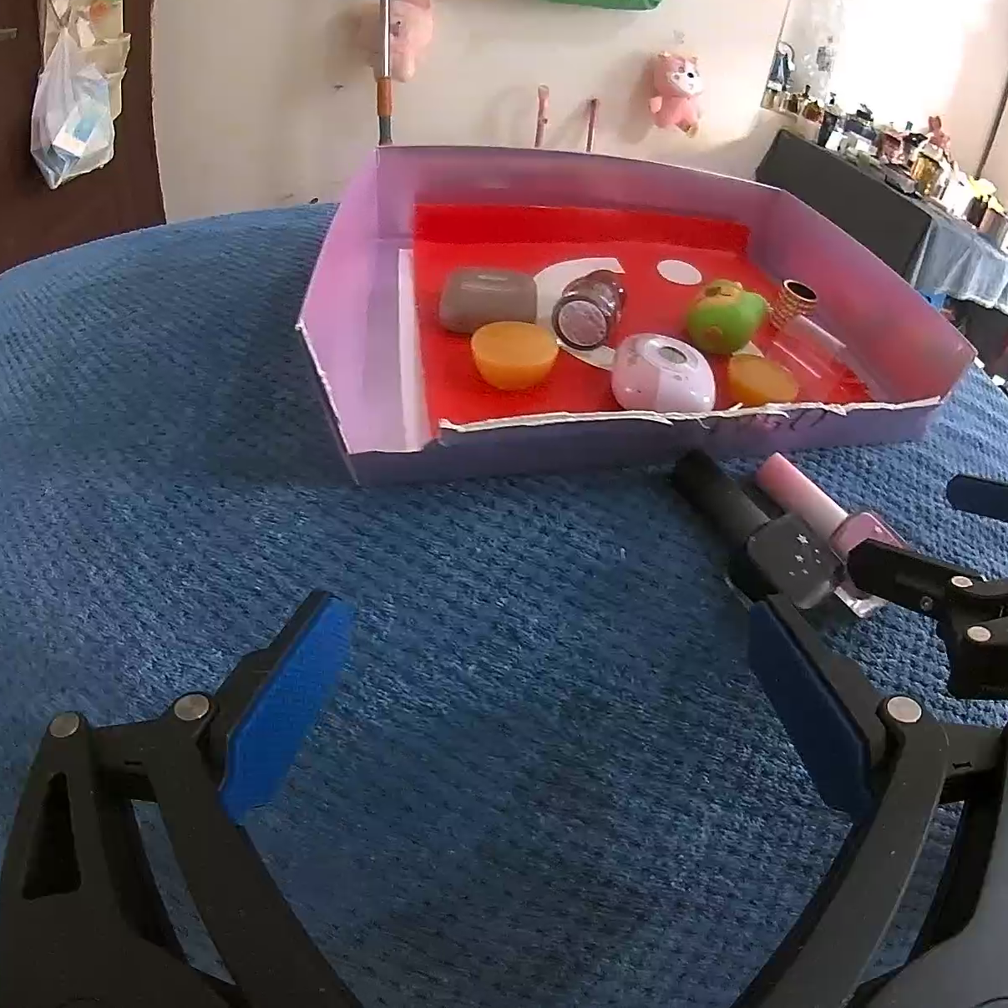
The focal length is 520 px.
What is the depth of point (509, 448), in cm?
16.7
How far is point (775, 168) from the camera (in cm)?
132.9
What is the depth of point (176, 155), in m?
0.949
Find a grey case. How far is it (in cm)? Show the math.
Pixel: (487, 297)
Edge pixels: (440, 300), (536, 304)
Span in the image = √((536 - 440)² + (304 - 300)²) = 96 px
True span ≈ 4.8 cm
Depth = focal length × true span / span in the image = 520 × 4.8 / 96 = 26.0 cm
